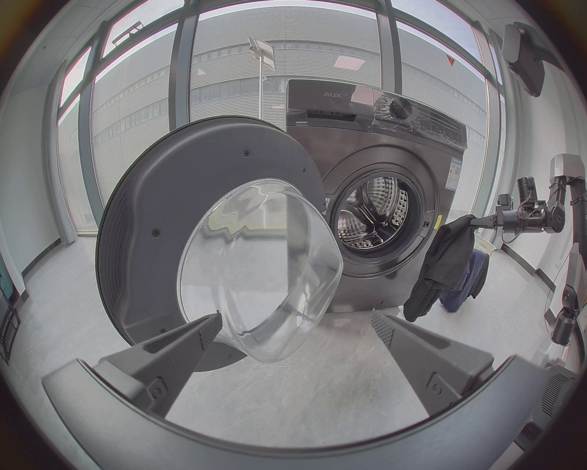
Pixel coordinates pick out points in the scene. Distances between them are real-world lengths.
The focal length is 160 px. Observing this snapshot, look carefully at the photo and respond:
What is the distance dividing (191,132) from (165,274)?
0.14 metres

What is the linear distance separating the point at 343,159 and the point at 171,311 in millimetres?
453

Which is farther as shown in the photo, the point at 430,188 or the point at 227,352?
the point at 430,188

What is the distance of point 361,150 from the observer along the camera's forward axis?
1.195ft

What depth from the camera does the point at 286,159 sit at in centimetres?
22.8

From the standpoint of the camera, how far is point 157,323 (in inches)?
5.02

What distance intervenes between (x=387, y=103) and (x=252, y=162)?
1.289ft

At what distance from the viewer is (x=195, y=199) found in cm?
14.1

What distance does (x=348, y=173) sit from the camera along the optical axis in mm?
399

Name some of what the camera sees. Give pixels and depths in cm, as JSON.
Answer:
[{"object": "open door", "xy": [207, 227], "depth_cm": 16.1}]

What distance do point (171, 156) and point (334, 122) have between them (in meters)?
0.36

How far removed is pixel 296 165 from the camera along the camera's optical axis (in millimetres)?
251

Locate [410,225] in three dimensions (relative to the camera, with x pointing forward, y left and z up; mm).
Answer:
(489, -420, 33)

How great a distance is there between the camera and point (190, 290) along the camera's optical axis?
157 millimetres

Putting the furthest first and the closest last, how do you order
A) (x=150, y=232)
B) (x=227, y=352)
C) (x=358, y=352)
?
(x=358, y=352)
(x=227, y=352)
(x=150, y=232)

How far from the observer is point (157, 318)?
0.418ft

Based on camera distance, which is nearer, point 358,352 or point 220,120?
point 220,120

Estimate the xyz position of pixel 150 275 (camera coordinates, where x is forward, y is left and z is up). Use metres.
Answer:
(0.117, 0.137, -0.039)
